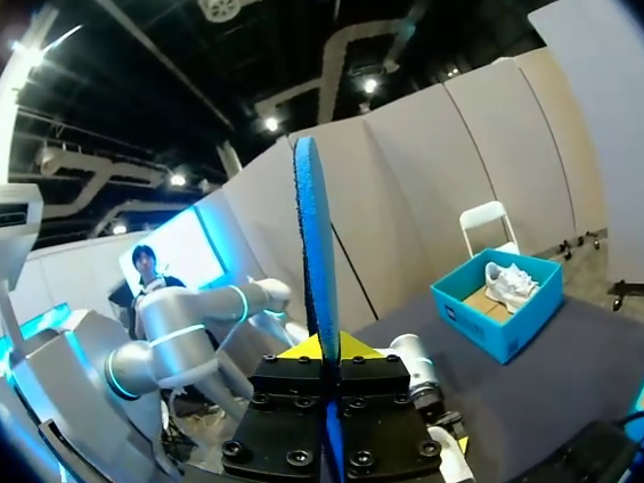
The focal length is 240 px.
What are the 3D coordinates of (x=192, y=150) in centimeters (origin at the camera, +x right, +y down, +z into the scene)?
(-289.6, -200.5, 449.1)

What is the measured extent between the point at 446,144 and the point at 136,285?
3049mm

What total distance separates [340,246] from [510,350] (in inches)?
53.79

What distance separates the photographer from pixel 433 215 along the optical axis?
6.287ft

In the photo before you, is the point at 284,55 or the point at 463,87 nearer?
the point at 463,87

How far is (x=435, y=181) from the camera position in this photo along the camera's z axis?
6.009 feet

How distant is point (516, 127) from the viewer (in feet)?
4.21

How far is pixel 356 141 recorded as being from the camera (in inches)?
71.70

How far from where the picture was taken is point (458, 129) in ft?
5.37

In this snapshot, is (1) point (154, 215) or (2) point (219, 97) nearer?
(2) point (219, 97)

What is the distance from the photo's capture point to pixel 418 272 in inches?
77.81

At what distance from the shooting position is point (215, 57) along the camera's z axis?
109.53 inches

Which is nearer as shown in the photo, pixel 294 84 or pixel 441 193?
pixel 441 193

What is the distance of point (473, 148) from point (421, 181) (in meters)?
0.58

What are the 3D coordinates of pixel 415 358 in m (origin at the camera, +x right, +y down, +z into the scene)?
(0.234, 0.296, 0.523)

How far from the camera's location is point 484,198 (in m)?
1.73

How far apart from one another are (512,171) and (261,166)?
2080 mm

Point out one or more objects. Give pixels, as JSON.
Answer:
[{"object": "insole", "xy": [315, 250]}]
